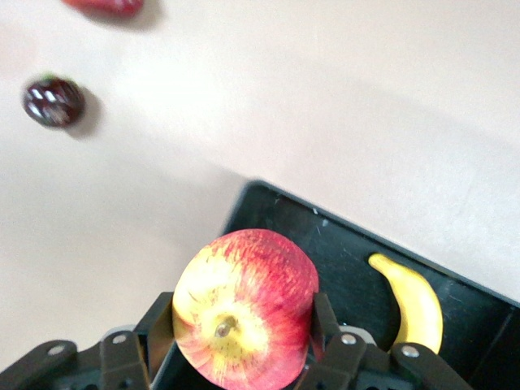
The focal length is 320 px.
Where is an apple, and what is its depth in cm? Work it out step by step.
Pixel: (244, 292)
Opposite edges: (173, 297), (310, 320)
Span in the image = sqrt((310 - 173)**2 + (320 - 297)**2) = 139 px
Real span ~ 6.4 cm
Distance = focal length * real span / span in the image = 320 * 6.4 / 139 = 14.7 cm
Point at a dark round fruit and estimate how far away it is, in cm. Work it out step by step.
Pixel: (53, 99)
Opposite edges: (47, 126), (60, 79)
Span in the image = sqrt((60 - 47)**2 + (126 - 79)**2) = 49 px
Real span ~ 5.6 cm
Distance = focal length * real span / span in the image = 320 * 5.6 / 49 = 36.6 cm
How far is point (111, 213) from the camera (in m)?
0.398
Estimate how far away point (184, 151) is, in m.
0.379
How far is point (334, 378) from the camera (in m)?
0.086
